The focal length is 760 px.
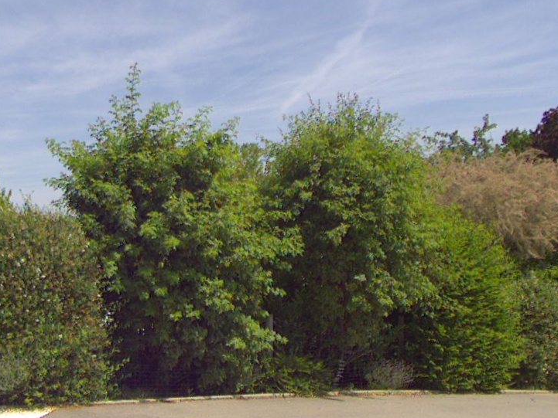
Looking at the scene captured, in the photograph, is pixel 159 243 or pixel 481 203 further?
pixel 481 203

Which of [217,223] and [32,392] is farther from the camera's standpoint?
[217,223]

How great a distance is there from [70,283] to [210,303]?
162 cm

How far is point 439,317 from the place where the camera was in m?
11.8

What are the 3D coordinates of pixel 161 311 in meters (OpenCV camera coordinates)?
(-1.32, 1.10, 8.46)

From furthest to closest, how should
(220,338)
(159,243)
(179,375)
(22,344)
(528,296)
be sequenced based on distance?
1. (528,296)
2. (179,375)
3. (220,338)
4. (159,243)
5. (22,344)

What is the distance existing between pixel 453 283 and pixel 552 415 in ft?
8.47

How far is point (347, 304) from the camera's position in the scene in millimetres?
10147

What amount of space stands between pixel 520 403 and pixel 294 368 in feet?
9.52

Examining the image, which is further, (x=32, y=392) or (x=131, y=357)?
(x=131, y=357)

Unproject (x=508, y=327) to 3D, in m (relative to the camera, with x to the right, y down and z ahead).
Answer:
(3.47, 1.81, 12.73)

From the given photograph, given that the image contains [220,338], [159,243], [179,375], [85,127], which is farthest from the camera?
[179,375]

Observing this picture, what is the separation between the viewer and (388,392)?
10379 mm

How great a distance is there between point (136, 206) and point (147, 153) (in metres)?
0.67

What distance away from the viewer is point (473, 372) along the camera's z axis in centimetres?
1227

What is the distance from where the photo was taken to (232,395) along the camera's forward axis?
29.3ft

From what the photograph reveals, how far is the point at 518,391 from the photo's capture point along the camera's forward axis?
12.2 metres

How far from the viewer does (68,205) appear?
28.6 feet

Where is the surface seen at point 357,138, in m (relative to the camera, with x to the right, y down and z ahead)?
(1.03, -0.92, 11.33)

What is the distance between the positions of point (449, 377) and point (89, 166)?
20.7 ft

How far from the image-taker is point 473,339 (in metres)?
12.1

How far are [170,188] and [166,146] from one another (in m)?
0.51

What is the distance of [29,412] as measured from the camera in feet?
22.7
